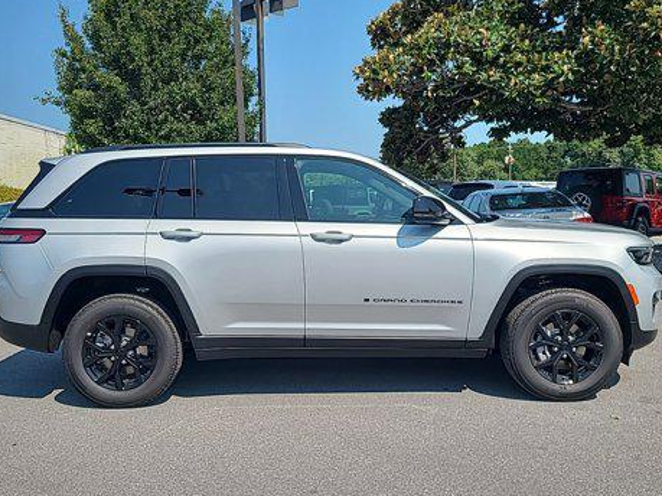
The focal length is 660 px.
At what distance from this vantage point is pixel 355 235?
4659mm

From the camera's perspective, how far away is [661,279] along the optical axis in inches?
202

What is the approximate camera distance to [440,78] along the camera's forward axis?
10000mm

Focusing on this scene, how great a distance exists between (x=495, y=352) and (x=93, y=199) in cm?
363

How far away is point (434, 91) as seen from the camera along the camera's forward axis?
33.7 feet

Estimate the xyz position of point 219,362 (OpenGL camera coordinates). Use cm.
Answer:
(-101, -104, -593)

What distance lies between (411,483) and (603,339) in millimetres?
2100

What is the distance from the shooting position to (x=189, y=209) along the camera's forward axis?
187 inches

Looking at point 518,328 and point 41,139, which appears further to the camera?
point 41,139

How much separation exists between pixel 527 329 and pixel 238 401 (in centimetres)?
217

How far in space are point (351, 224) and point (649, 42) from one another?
6.15 meters

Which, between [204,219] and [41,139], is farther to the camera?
[41,139]

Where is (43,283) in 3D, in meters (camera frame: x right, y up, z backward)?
(-2.04, -0.25, -4.63)

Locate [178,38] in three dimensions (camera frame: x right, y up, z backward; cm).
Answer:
(-432, 592, -1866)

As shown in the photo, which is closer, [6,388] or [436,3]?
[6,388]

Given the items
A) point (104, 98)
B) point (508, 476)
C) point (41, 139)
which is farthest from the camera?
point (41, 139)

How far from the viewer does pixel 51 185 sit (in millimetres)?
4817

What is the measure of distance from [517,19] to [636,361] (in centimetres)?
687

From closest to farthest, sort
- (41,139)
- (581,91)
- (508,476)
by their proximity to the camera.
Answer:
(508,476)
(581,91)
(41,139)

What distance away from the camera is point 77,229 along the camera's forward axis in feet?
15.3

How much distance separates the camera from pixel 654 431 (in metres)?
4.21

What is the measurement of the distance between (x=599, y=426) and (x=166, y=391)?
3.12 metres

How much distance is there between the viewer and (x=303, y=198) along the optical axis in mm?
4787
